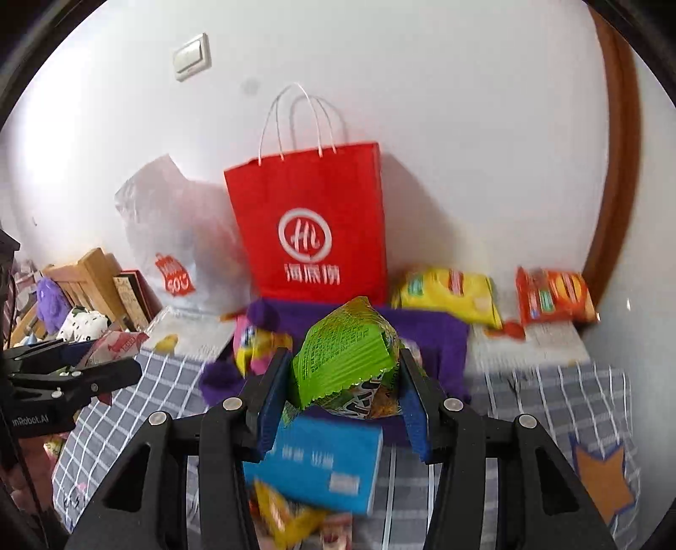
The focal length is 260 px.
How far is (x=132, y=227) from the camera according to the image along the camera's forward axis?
1.095 feet

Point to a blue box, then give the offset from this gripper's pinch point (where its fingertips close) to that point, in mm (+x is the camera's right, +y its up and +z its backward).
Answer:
(315, 463), offset (-26, -120, -65)

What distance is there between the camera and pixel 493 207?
382 millimetres

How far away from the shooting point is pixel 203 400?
31.4cm

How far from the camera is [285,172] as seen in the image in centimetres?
31.7

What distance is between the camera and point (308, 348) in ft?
0.339

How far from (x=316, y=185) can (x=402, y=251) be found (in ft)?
0.718

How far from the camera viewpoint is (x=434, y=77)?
0.905 ft

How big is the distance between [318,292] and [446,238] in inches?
9.67

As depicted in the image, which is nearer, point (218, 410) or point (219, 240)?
point (218, 410)

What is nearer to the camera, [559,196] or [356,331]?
[356,331]

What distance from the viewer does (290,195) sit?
0.336 meters

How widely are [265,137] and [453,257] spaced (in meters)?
0.402

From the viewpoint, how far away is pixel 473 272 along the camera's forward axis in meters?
0.463

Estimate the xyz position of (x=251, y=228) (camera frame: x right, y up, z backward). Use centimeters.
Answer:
(-14.4, 9.3, -38.4)

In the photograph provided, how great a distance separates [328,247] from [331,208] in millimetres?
60

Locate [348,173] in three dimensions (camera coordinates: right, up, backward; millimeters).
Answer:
(6, 140, -298)

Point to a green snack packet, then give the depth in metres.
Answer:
[344, 360], 0.090 metres

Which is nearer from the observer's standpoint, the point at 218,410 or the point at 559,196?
the point at 218,410
